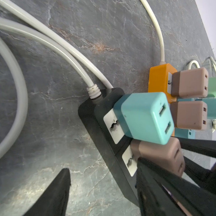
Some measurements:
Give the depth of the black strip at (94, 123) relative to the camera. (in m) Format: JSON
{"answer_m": 0.120}
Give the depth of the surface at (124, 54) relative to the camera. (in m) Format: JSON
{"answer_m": 0.185}
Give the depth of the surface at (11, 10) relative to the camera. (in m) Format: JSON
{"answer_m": 0.091}
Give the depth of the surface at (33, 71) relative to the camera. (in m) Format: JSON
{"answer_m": 0.105}
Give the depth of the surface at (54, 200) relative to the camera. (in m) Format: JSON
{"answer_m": 0.066}
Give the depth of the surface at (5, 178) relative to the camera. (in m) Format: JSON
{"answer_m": 0.093}
